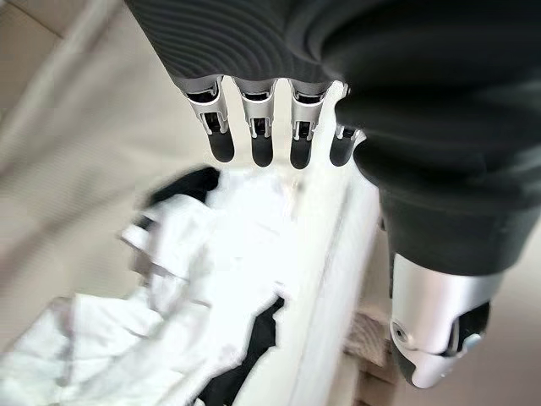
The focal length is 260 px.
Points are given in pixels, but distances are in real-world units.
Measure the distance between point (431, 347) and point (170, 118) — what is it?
0.38 meters

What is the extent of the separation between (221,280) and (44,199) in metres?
0.24

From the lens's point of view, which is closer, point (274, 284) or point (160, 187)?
point (160, 187)

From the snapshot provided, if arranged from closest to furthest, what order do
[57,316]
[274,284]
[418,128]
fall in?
[418,128] → [57,316] → [274,284]

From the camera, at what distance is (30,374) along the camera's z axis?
0.29m

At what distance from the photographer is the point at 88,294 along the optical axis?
0.32m

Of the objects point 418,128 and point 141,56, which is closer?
point 418,128

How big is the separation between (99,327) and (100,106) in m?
0.28

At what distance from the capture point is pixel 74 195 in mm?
315

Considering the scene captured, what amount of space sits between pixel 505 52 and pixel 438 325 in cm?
6.2

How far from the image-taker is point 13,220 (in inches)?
11.99

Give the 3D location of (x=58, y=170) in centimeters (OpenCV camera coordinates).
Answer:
(-26.2, -6.0, 31.3)

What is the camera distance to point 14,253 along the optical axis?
0.30 metres

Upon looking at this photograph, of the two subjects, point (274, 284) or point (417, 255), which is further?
point (274, 284)

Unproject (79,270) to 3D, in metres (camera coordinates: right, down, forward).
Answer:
(-0.236, 0.057, 0.312)

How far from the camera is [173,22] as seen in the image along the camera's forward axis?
0.219 ft

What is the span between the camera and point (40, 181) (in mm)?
310

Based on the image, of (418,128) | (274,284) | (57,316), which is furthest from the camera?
(274,284)

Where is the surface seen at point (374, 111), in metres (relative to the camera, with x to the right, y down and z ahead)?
(0.019, -0.023, 0.056)

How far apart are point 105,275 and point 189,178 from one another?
159 millimetres

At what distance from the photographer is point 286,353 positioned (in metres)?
0.83

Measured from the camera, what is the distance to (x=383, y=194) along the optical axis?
6.7 centimetres

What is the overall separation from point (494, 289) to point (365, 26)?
0.06 m
